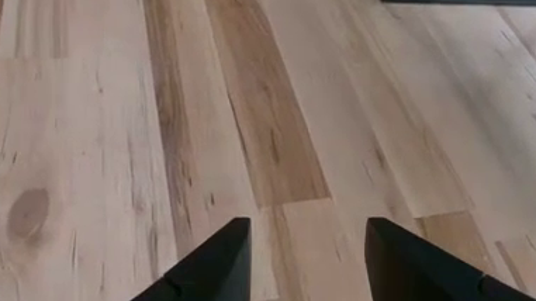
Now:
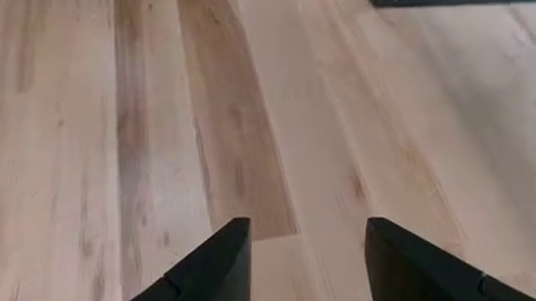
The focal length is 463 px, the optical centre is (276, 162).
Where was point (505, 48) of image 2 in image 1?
[497, 44]
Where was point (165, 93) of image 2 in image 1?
[198, 67]
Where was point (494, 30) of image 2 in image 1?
[486, 28]
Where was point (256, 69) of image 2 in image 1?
[280, 50]
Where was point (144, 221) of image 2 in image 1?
[190, 182]
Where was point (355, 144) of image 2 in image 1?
[374, 121]
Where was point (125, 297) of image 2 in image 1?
[180, 249]
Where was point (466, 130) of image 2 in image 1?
[469, 113]
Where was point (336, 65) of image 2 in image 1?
[352, 51]
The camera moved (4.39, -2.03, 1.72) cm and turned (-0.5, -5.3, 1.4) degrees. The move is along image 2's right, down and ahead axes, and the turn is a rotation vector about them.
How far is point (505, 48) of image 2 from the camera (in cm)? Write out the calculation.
Same point in image 1: (497, 44)
Lens distortion: small
Without the rotation = (497, 44) rotated by (0.5, 5.3, -1.4) degrees = (550, 27)
Disparity in x = 550 − 505 = 45 px
Pixels from centre = 550 − 276 = 274 px
Depth = (focal length × move right − pixels from centre × move ahead) ÷ disparity = (463 × 4.39 − 274 × 1.72) ÷ 45 = (2032.57 − 471.28) ÷ 45 = 1561.29 ÷ 45 = 34.7 cm
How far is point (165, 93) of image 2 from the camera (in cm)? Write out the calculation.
Same point in image 1: (198, 67)
Lens distortion: small
Without the rotation = (198, 67) rotated by (0.5, 5.3, -1.4) degrees = (239, 65)
Disparity in x = 239 − 165 = 74 px
Pixels from centre = 239 − 276 = -37 px
Depth = (focal length × move right − pixels from centre × move ahead) ÷ disparity = (463 × 4.39 − (-37) × 1.72) ÷ 74 = (2032.57 − (-63.64)) ÷ 74 = 2096.21 ÷ 74 = 28.3 cm
